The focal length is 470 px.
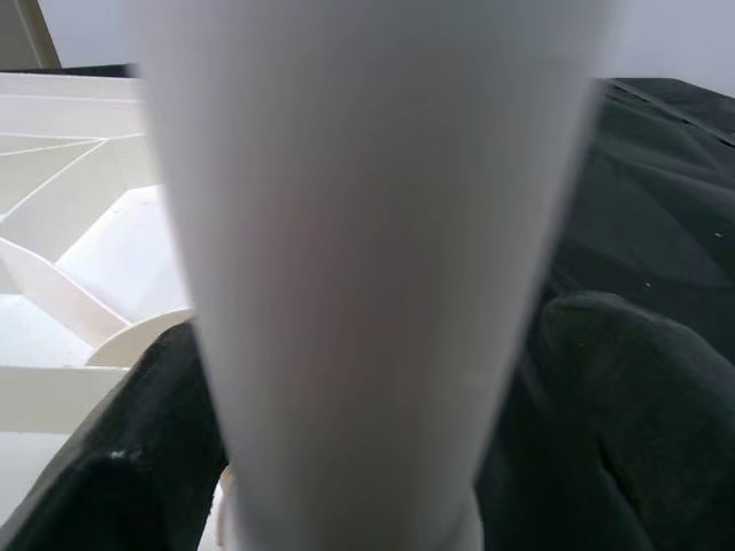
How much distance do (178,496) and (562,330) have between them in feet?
0.224

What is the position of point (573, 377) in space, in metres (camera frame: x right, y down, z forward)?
(0.036, 0.019, 0.081)

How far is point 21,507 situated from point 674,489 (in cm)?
8.0

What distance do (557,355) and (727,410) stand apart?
0.030 m

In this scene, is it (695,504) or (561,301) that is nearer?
(695,504)

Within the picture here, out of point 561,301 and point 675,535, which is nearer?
point 675,535

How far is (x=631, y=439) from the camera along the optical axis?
0.067 meters

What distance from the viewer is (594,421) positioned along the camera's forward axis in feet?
0.245

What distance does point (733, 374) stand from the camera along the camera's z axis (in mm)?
61

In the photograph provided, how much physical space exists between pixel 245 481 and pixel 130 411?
0.070ft

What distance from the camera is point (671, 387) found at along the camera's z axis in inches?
2.53

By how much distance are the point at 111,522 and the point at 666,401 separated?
74 mm

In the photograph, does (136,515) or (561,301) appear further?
(561,301)

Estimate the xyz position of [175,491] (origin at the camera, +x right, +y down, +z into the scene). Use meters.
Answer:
(-0.025, 0.029, 0.061)

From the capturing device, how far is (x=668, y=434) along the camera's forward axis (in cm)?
6.2

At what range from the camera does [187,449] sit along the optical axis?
64mm

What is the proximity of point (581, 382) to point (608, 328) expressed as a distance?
0.010 meters

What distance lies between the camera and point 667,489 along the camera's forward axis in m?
0.060

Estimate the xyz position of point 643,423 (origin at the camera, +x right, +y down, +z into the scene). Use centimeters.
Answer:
(3.9, 2.2, 6.5)

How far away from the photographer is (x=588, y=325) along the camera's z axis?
8.0 centimetres

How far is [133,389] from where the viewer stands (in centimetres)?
6.4
